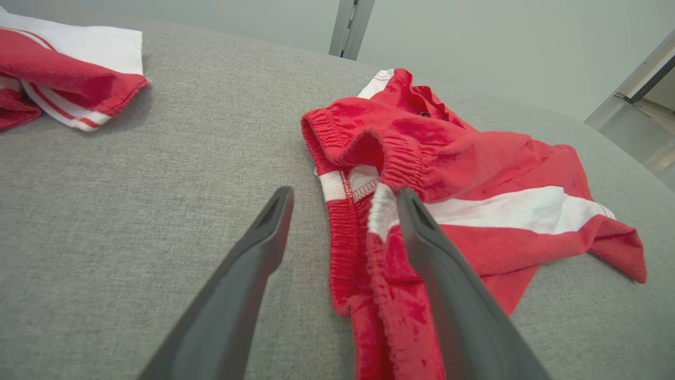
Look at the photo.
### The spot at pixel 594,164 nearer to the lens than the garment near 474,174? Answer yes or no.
no

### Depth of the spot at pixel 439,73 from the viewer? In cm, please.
73 centimetres

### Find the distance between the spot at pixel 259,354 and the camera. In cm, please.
11 centimetres

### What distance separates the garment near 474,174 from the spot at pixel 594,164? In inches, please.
13 inches

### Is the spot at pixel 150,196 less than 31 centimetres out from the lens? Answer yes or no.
yes

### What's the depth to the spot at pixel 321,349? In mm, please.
122 millimetres

